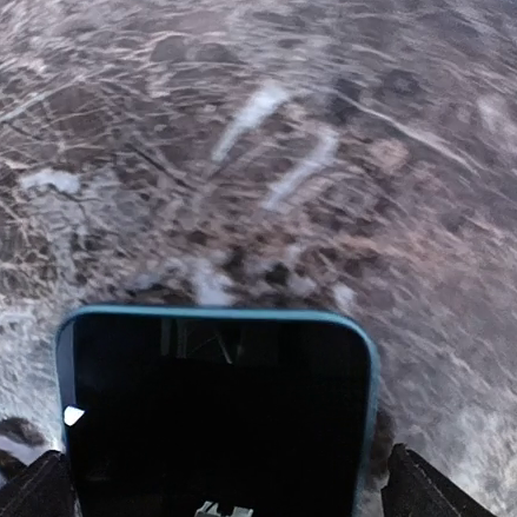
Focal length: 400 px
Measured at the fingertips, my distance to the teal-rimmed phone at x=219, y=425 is 1.5 centimeters.
